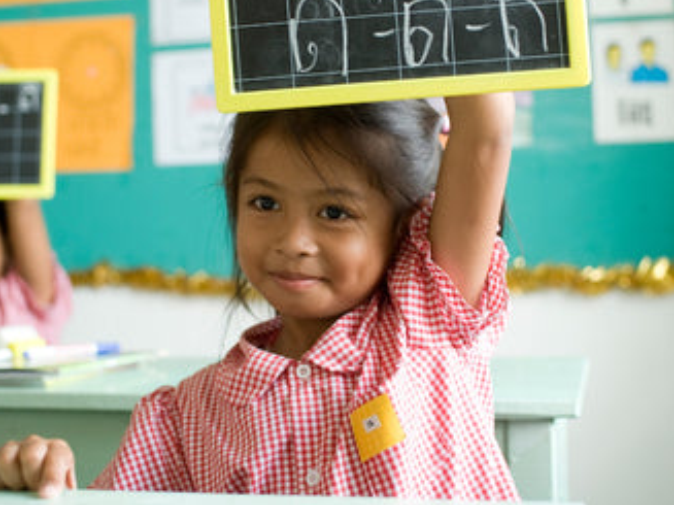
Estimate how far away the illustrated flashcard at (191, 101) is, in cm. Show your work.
Edge pixels: (191, 49), (191, 166)
Physical size ≈ 29.7 cm
Size in pixels = 166 − 49 = 117 px
Focal length ≈ 1050 px
Depth = focal length × physical size ÷ size in pixels = 1050 × 29.7 ÷ 117 = 266.5 cm
